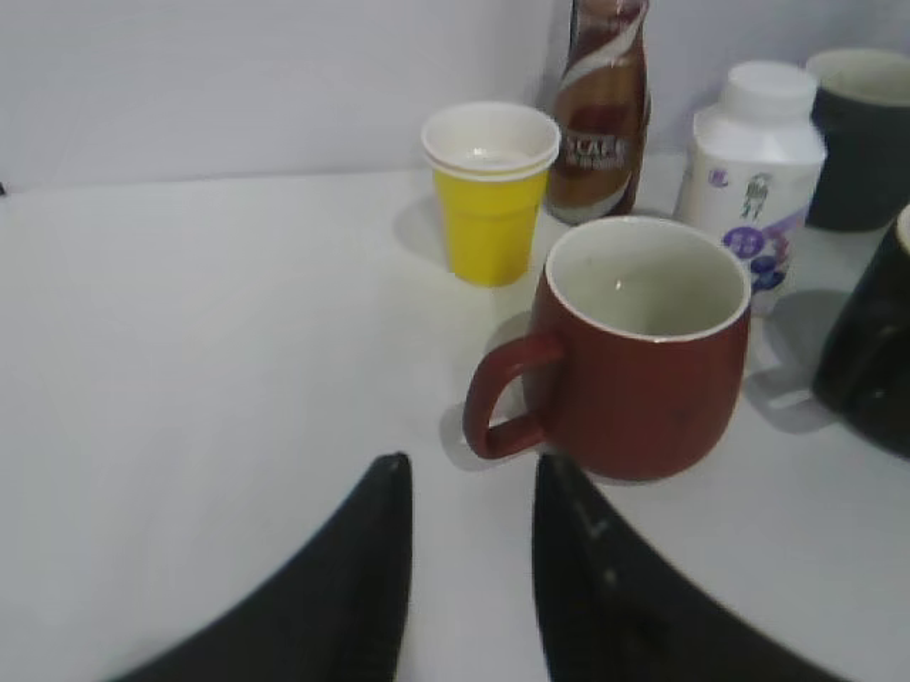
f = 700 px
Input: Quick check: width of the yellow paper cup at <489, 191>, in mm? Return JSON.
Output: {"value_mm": 57}
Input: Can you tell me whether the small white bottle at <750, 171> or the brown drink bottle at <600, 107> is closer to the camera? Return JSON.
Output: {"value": "small white bottle"}
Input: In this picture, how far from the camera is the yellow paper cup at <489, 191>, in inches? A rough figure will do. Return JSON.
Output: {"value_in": 14}
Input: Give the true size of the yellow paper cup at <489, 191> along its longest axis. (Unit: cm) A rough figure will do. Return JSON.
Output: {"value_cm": 10}
